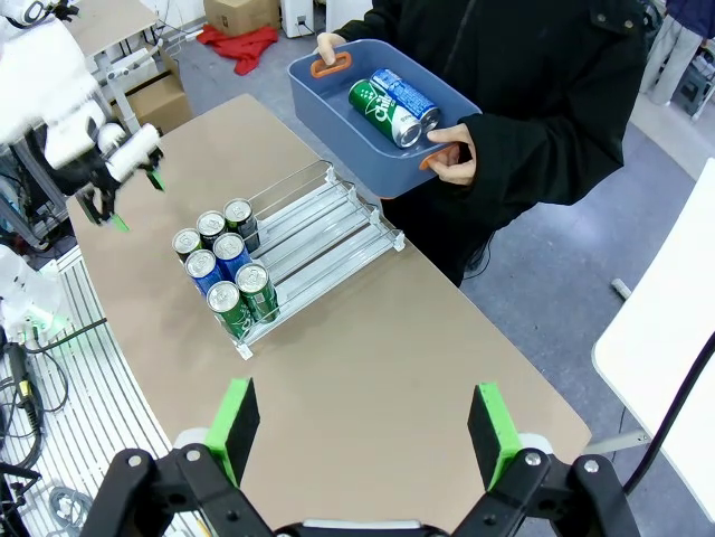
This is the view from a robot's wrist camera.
Prompt: Could you figure out which of the bin near column 336, row 123 and the spot at column 530, row 336 is farther away?
Response: The spot at column 530, row 336

Prompt: What depth would a depth sensor at the camera report for the spot at column 687, row 302 (feet)?
Response: Around 2.5 ft

Prompt: Does the camera see the spot at column 660, row 90 at a greater distance than the spot at column 611, row 225?
Response: Yep

Prompt: please estimate depth for the spot at column 651, row 431
I need it in feet.
Response: Around 2.0 ft

Prompt: Depth reading at the spot at column 254, row 79 (feet)?
Response: Around 7.9 ft

Prompt: How far does the camera sit from the spot at column 581, row 130 (feet)?
Response: Around 1.7 ft

